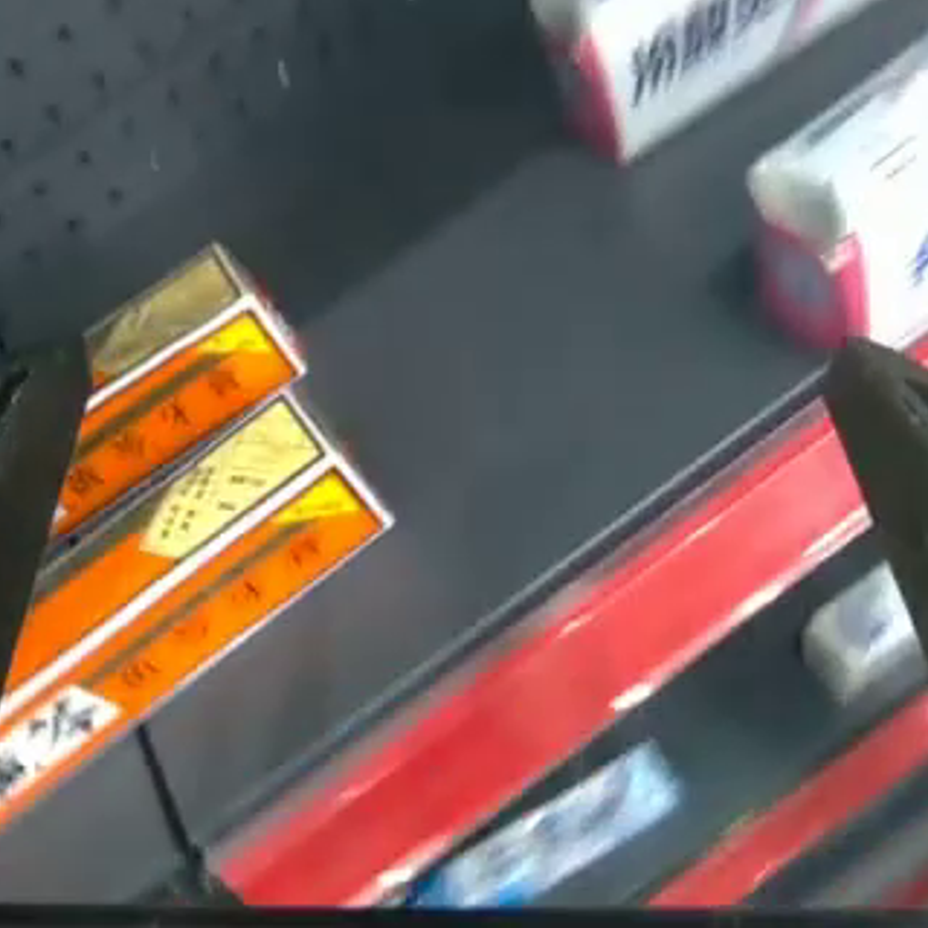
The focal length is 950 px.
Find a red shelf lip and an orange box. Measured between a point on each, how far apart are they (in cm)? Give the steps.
Red shelf lip: pixel (387, 810), depth ≈ 28.0 cm
Orange box: pixel (187, 569), depth ≈ 27.4 cm
Offset across the image ≈ 9.3 cm
Depth offset = 28.0 - 27.4 = 0.6 cm
Straight-line distance = sqrt(offset across the image^2 + depth offset^2) = sqrt(9.3^2 + 0.6^2) = 9.3 cm
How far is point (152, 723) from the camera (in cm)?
30.3
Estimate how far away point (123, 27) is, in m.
0.401
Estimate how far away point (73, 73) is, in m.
0.403
